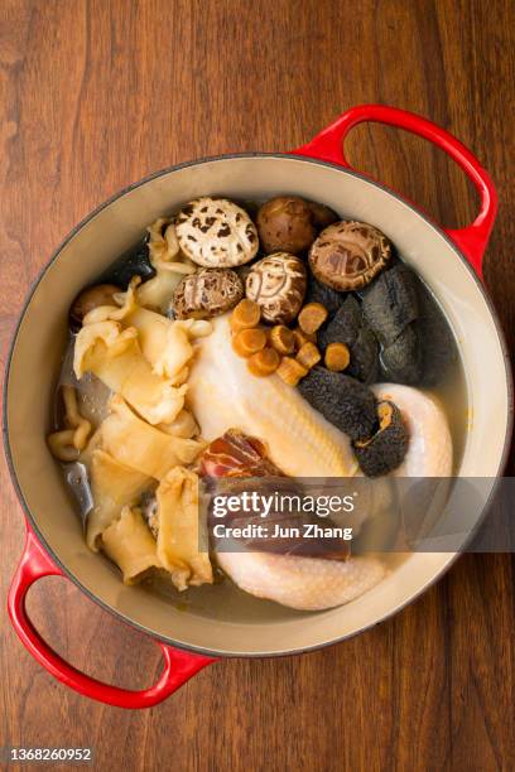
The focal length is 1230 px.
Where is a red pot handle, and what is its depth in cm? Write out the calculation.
Position in the image: (73, 675)
Endpoints: (10, 587), (164, 698)
Size in the image = √((164 − 10)² + (698 − 587)²) = 190 px
Physical size ≈ 10.2 cm
Depth = focal length × physical size ÷ size in the image = 1230 × 10.2 ÷ 190 = 66.0 cm
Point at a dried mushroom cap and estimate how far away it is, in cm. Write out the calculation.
Position in the image: (216, 232)
Endpoints: (176, 217), (256, 250)
Size in the image = √((256 − 176)² + (250 − 217)²) = 87 px
Physical size ≈ 5.2 cm
Depth = focal length × physical size ÷ size in the image = 1230 × 5.2 ÷ 87 = 73.5 cm
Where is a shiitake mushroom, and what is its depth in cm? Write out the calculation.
Position in the image: (290, 223)
Endpoints: (259, 232), (333, 212)
Size in the image = √((333 − 259)² + (232 − 212)²) = 77 px
Physical size ≈ 4.6 cm
Depth = focal length × physical size ÷ size in the image = 1230 × 4.6 ÷ 77 = 73.5 cm
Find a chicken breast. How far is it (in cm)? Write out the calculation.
Position in the image: (263, 411)
Endpoints: (195, 360), (349, 476)
Size in the image = √((349 − 195)² + (476 − 360)²) = 193 px
Physical size ≈ 11.4 cm
Depth = focal length × physical size ÷ size in the image = 1230 × 11.4 ÷ 193 = 72.7 cm
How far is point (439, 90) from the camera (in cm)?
77.1
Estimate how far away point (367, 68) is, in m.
0.773
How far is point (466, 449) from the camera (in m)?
0.741
